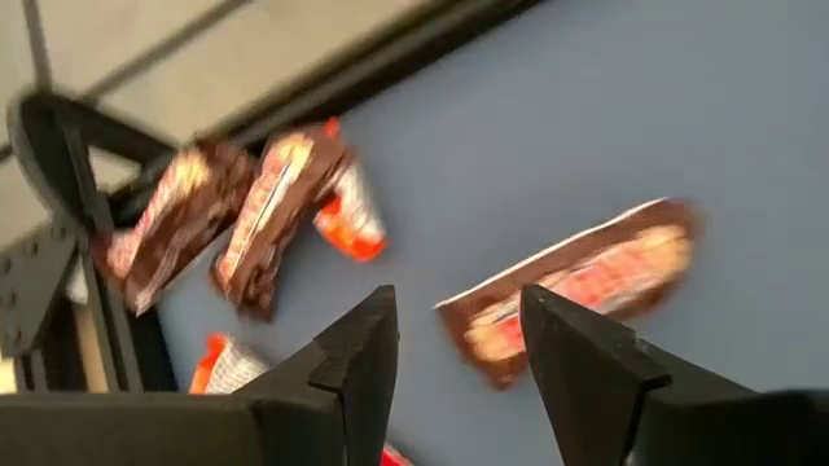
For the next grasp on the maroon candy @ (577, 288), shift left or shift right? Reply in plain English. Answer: Should be right.
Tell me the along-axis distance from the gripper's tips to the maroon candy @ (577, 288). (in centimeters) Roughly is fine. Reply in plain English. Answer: 3 centimeters.
